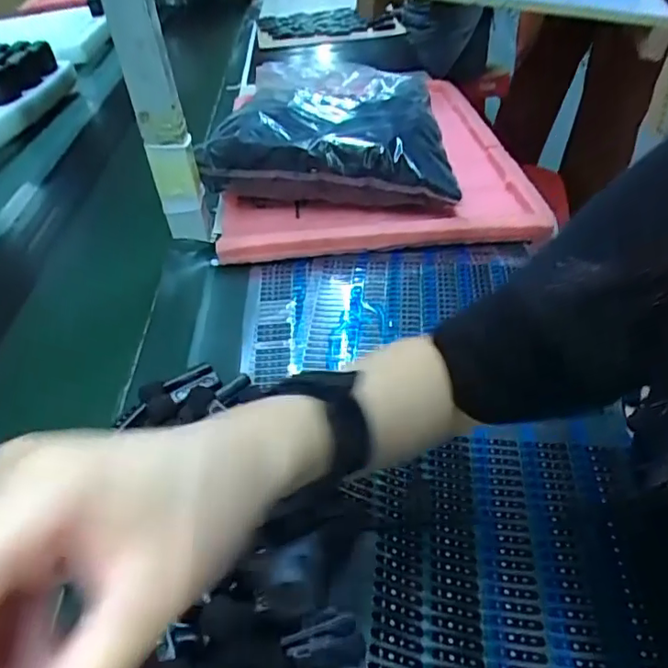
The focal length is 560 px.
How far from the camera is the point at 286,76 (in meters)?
0.818

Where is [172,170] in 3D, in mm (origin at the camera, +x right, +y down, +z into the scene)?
(-176, -178, 616)

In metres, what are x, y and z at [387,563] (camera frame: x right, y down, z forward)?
(0.033, 0.140, 0.345)

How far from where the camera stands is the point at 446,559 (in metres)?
0.362

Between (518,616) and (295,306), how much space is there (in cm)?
34.3

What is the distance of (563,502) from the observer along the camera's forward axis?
0.396 m

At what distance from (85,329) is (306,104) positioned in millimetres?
549

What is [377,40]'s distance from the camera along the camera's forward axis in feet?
4.166

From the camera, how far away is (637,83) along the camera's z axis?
4.339 ft

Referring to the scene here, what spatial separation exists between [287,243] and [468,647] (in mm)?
433

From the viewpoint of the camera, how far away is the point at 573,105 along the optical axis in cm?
144.9

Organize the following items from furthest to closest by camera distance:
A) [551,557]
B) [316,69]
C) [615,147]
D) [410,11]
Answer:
[410,11], [615,147], [316,69], [551,557]

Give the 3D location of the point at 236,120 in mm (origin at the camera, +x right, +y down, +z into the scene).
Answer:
(-116, -254, 673)

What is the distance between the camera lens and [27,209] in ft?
3.889

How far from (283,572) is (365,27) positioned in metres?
1.290

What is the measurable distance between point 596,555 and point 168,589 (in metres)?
0.319

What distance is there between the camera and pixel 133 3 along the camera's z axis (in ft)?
1.671

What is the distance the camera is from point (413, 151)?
2.059 feet

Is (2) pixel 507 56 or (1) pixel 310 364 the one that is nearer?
(1) pixel 310 364

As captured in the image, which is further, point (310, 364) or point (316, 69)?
point (316, 69)

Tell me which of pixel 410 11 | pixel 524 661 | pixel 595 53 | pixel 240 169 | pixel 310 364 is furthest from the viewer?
pixel 410 11

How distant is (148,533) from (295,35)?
1.435 metres

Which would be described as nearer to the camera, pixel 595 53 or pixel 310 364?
pixel 310 364
